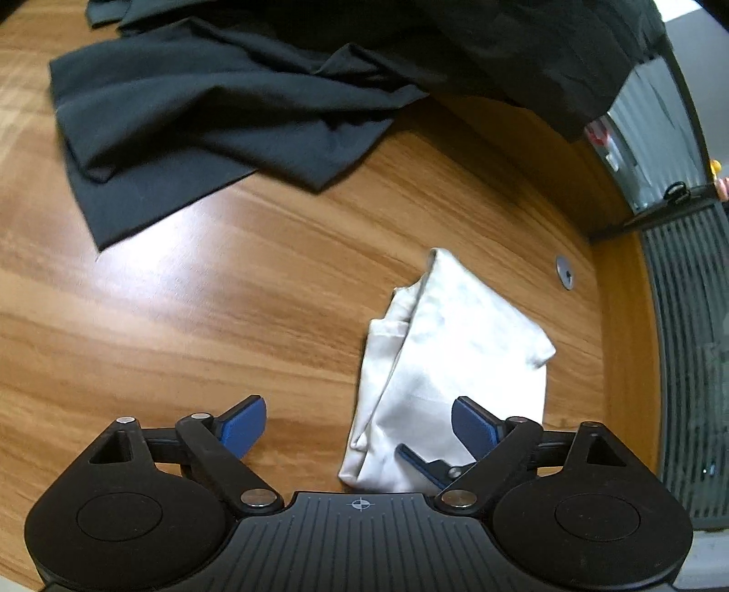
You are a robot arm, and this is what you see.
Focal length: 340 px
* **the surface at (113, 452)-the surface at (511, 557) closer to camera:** The surface at (511, 557)
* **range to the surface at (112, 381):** 15.5 cm
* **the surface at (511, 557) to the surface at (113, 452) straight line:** 10.1 cm
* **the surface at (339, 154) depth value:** 26.8 cm
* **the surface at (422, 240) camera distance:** 32.1 cm
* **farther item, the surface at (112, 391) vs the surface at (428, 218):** The surface at (428, 218)
